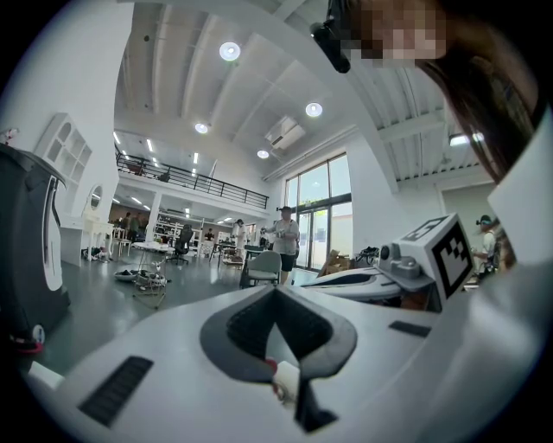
further back: the spot at pixel x=329, y=172 or the spot at pixel x=389, y=225:
The spot at pixel x=329, y=172.
the spot at pixel x=309, y=192 depth estimate:
510 cm.
proximity winner the spot at pixel x=264, y=269 vs the spot at pixel x=325, y=190:
The spot at pixel x=264, y=269.
distance from camera to the spot at pixel x=218, y=227:
668 cm.
line length the spot at pixel x=325, y=190 to the spot at pixel x=218, y=227:
556 cm.
depth of the spot at pixel x=273, y=112:
413 cm.
dist the spot at pixel x=389, y=225 to the spot at pixel x=329, y=172:
281 cm.
range the spot at pixel x=264, y=269 to the spot at pixel x=273, y=112:
540 cm.
